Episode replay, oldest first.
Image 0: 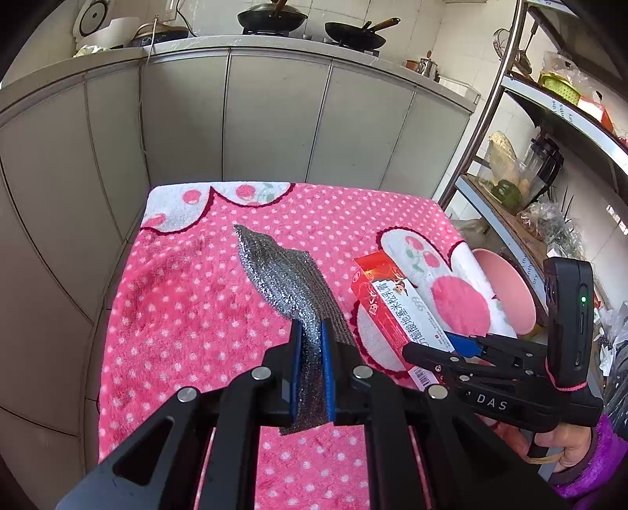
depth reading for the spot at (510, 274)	44 centimetres
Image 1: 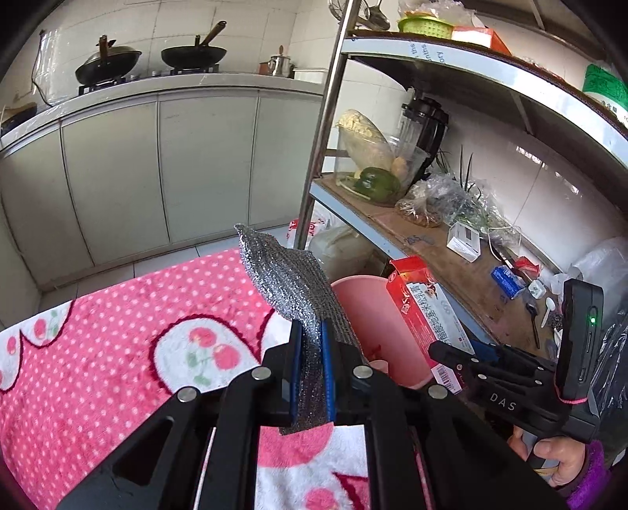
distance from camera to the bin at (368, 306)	47 centimetres
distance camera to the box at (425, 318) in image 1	21 centimetres
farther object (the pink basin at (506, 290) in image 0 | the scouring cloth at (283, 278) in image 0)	The pink basin
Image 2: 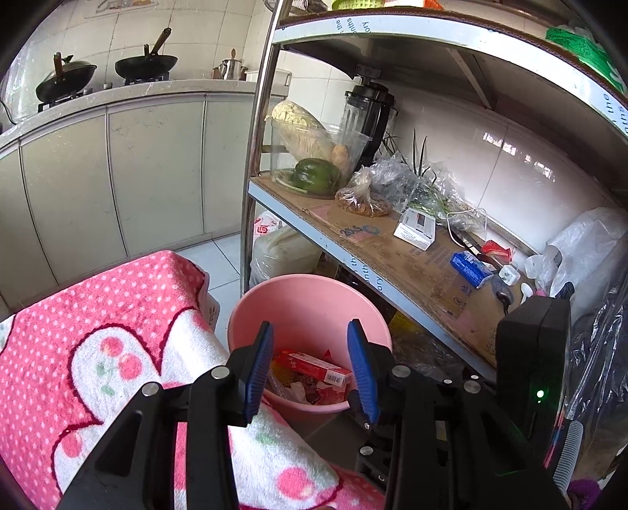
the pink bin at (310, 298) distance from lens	42 centimetres
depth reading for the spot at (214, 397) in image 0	7 centimetres
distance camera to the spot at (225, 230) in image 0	29 centimetres
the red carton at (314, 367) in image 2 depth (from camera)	41 centimetres
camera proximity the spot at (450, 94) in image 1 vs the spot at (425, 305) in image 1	The spot at (425, 305) in image 1
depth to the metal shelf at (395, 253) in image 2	38 centimetres
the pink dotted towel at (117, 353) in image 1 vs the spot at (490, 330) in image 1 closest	The pink dotted towel at (117, 353) in image 1
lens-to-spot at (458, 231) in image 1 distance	45 centimetres
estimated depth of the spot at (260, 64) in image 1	100 centimetres
